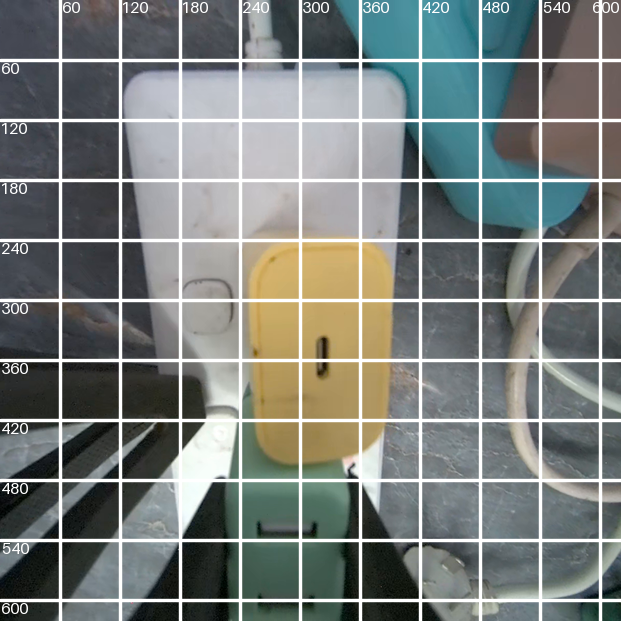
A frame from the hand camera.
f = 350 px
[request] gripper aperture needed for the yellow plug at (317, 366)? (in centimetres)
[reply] 3 centimeters.
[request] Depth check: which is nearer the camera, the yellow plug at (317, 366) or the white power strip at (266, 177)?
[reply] The yellow plug.
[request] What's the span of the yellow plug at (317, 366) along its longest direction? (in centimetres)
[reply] 4 centimeters.
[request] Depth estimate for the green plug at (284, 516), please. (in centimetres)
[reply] 7 centimeters.
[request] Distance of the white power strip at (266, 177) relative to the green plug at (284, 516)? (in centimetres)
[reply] 8 centimeters.
